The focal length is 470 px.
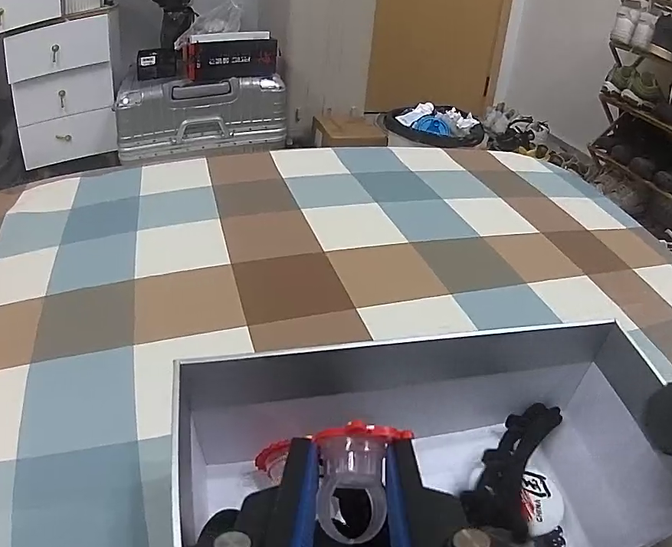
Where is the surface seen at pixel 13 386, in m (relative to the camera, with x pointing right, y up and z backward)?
(-0.174, -0.054, -0.204)

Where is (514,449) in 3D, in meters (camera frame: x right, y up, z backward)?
(0.075, -0.072, -0.177)

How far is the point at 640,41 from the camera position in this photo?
1.134 metres

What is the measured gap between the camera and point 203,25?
1.376m

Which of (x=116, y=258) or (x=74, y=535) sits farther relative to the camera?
(x=116, y=258)

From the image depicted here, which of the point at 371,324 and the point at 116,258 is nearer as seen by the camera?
the point at 371,324

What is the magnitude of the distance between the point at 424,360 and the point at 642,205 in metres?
1.608

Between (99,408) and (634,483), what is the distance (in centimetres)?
24.7

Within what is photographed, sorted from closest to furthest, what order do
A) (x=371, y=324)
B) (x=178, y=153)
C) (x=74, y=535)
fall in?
(x=74, y=535) < (x=371, y=324) < (x=178, y=153)

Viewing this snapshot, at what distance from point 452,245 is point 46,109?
1.416m

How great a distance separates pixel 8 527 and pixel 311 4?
4.869 feet

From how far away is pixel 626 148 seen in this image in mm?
1392

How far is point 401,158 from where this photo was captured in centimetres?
48.3

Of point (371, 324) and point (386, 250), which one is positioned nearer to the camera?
point (371, 324)

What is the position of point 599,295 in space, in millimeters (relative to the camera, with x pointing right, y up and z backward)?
(195, -11, -312)

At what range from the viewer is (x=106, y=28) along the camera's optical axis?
1.158 m

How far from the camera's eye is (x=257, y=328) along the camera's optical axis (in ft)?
0.838

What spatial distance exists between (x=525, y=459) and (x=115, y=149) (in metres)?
1.525

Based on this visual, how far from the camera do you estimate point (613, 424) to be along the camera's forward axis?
0.574 feet

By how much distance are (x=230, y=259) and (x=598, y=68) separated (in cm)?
200.0

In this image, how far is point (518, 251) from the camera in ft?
1.146

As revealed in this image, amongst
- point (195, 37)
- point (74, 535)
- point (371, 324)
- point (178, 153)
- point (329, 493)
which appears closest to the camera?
point (329, 493)

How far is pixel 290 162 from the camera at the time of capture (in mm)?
452
